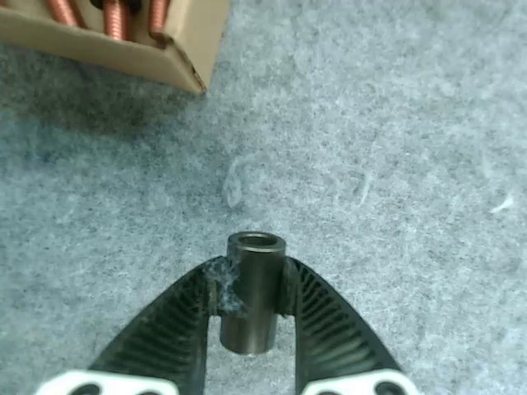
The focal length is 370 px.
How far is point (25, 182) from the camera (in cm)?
15.1
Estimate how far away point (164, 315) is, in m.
0.09
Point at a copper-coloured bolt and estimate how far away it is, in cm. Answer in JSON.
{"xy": [61, 14], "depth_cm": 13.8}
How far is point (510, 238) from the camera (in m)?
0.16
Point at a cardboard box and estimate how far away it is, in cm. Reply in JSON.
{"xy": [184, 65], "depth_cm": 11.6}
